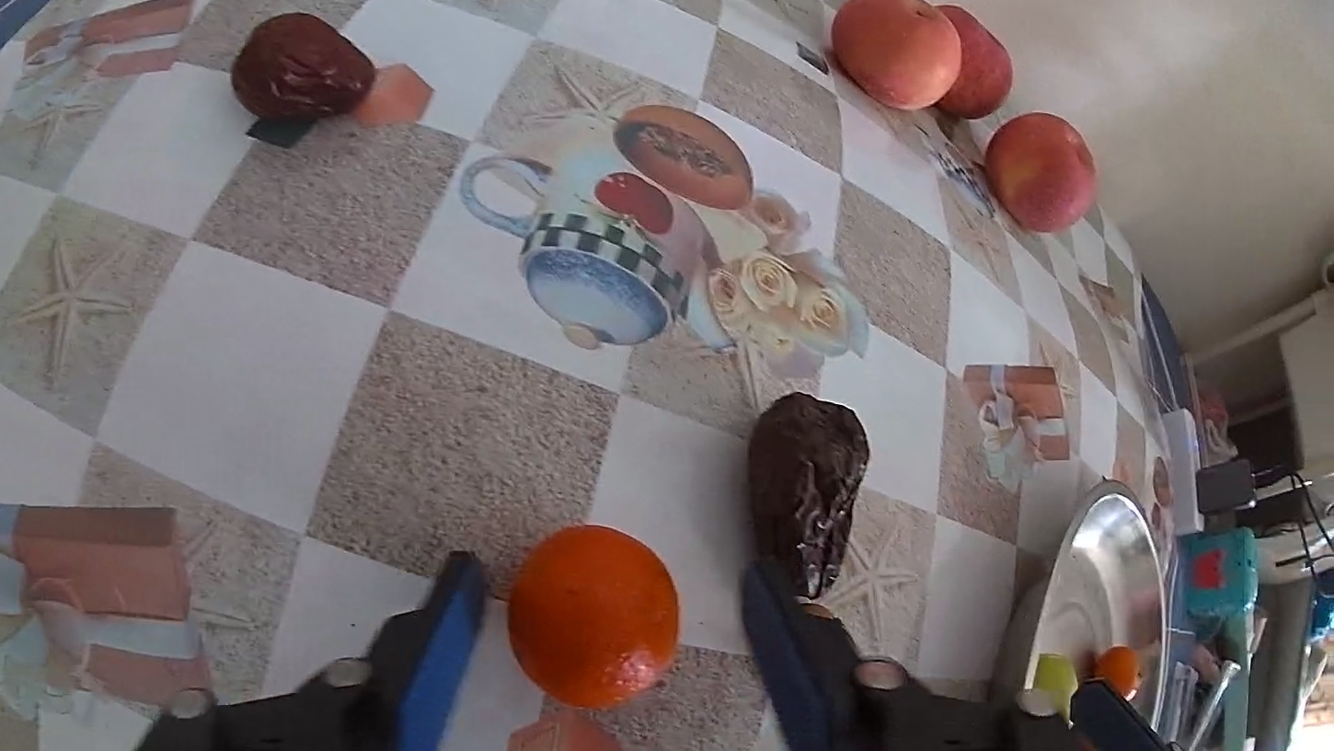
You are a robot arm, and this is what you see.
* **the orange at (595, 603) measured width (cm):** 3.4
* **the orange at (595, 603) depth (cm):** 10.5
